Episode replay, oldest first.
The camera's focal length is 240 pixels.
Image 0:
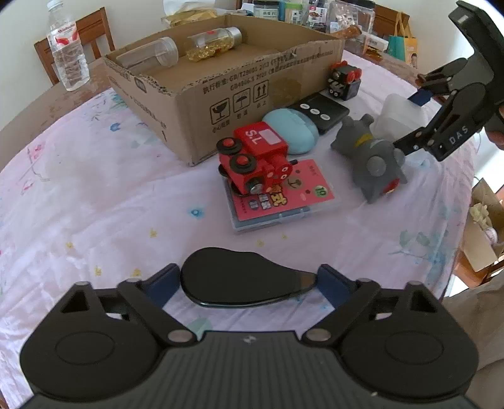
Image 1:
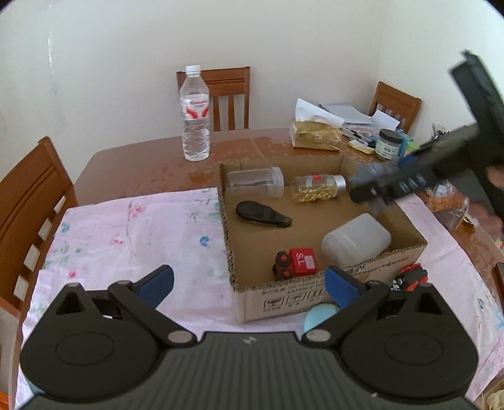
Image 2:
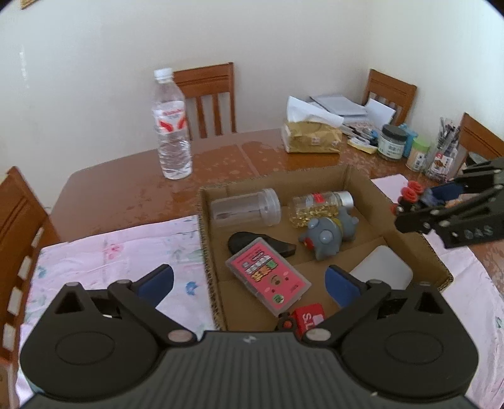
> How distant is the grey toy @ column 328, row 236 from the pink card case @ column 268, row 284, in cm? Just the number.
9.3
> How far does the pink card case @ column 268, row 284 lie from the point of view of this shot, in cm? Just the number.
24.5
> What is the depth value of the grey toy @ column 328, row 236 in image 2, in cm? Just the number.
27.0
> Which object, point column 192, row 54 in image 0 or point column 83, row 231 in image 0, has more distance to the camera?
point column 192, row 54 in image 0
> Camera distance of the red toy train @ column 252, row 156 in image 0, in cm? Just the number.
15.6
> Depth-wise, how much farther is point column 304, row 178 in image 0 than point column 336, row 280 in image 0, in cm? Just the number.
7.1
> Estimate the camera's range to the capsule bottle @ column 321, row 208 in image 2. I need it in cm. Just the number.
30.6
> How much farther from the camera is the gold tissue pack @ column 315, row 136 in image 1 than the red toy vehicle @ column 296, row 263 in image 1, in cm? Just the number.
30.3
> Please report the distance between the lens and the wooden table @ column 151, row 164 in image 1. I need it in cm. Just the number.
52.2
